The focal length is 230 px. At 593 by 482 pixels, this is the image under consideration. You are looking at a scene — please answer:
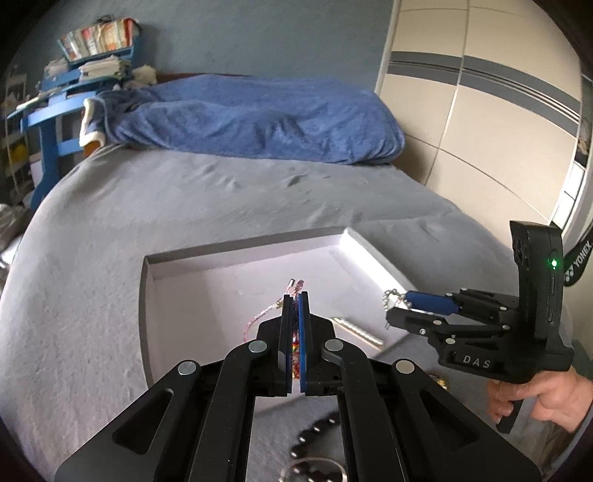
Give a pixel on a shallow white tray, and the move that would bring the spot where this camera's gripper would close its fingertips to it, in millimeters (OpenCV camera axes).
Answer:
[244,244], offset (-64, -35, 147)

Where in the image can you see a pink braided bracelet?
(267, 309)

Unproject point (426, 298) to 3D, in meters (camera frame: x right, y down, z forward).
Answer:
(0.126, 0.052, 0.192)

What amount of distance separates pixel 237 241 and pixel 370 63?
6.787ft

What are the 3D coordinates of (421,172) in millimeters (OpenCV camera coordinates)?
(892, -517, 1408)

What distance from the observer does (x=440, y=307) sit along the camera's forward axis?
7.18 inches

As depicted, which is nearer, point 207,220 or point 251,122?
point 207,220

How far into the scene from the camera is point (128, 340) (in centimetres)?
16.5

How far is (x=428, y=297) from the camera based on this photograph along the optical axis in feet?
0.629

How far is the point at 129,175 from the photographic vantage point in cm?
45.2

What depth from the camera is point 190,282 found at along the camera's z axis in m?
0.246

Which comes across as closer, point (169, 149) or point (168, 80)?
point (169, 149)

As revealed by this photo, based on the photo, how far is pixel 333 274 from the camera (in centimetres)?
30.4

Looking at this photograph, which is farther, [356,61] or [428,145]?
[356,61]

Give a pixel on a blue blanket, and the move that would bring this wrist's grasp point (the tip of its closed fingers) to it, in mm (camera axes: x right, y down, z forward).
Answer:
[259, 118], offset (-139, -509, 628)

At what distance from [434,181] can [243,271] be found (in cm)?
152.0

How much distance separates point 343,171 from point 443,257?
1.602ft

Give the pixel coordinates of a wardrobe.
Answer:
[481, 111]

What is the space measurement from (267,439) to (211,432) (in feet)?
0.470

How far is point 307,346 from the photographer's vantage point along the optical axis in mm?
77

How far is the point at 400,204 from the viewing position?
2.006 feet
